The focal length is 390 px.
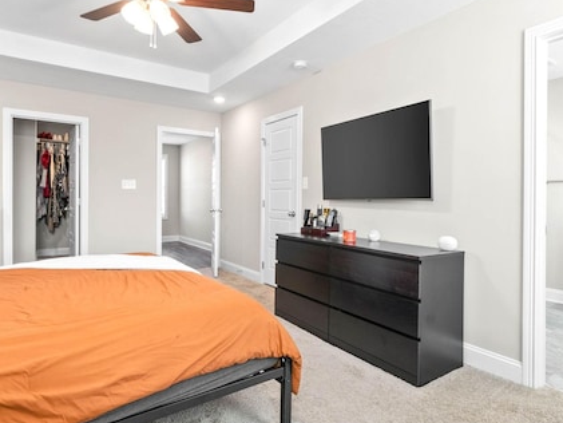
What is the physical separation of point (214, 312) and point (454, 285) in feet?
5.37

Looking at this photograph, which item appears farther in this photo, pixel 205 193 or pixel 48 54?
pixel 205 193

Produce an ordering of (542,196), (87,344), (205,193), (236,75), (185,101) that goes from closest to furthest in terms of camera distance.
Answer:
1. (87,344)
2. (542,196)
3. (236,75)
4. (185,101)
5. (205,193)

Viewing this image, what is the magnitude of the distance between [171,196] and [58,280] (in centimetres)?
685

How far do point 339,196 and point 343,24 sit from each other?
147cm

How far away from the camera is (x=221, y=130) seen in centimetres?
588

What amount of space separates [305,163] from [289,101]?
2.63ft

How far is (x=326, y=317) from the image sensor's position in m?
3.01

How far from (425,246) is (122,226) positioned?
12.8 feet

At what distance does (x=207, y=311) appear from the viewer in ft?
5.66

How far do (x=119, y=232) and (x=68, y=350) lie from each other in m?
4.00

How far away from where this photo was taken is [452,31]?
8.54ft

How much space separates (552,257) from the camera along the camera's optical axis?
4.05 meters

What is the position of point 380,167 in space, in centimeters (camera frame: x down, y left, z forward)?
(-36, -82, 311)

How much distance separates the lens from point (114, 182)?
505cm

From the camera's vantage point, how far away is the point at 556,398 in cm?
212

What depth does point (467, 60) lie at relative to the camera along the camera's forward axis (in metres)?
2.53

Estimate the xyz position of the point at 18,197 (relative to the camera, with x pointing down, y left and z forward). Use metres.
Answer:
(-0.19, 3.28, 4.98)

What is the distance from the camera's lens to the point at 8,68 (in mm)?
3982

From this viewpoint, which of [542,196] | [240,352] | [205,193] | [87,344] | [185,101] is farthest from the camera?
[205,193]

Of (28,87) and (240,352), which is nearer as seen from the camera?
(240,352)

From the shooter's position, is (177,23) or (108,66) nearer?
(177,23)

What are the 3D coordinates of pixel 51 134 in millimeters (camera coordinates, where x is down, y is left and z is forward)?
(-1252, 3691, 6347)
